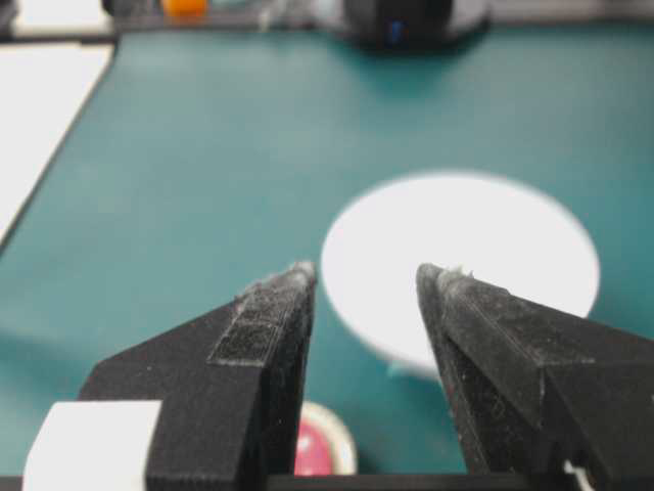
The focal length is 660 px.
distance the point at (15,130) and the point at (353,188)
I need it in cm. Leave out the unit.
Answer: 34.4
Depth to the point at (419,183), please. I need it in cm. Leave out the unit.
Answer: 43.5
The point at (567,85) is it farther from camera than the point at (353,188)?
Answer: yep
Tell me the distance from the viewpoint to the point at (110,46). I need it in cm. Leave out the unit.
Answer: 76.4
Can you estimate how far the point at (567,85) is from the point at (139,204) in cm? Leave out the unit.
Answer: 41.8
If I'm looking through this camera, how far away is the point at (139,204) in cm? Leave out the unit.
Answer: 54.9
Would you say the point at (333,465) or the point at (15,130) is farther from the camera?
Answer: point at (15,130)
